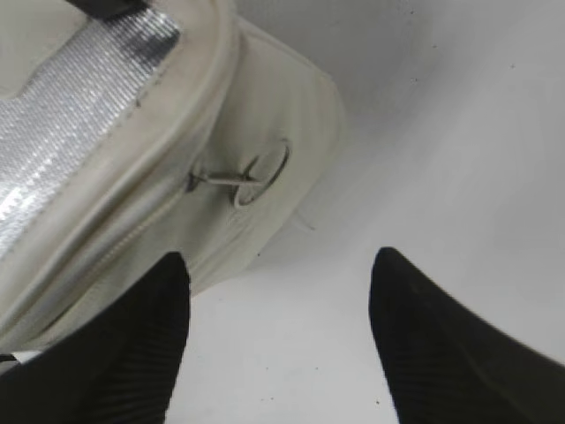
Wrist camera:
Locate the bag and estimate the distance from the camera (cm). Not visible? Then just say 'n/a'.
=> (282, 97), 15.2 cm
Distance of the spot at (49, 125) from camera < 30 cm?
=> yes
